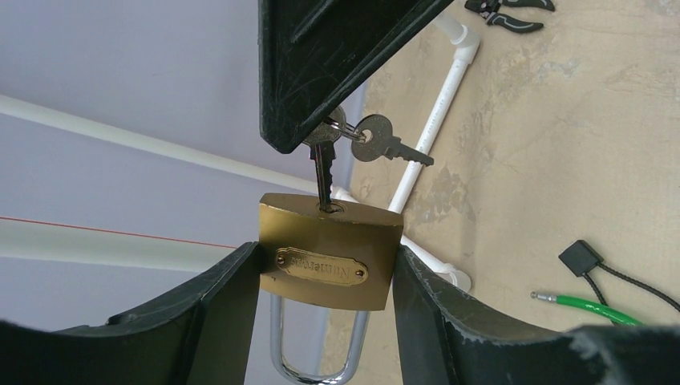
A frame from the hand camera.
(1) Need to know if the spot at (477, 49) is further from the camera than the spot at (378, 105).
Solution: Nope.
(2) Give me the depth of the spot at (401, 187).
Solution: 64.2 cm.
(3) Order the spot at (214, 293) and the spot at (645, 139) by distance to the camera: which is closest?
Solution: The spot at (214, 293).
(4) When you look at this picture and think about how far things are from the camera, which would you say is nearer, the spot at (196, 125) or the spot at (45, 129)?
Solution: The spot at (45, 129).
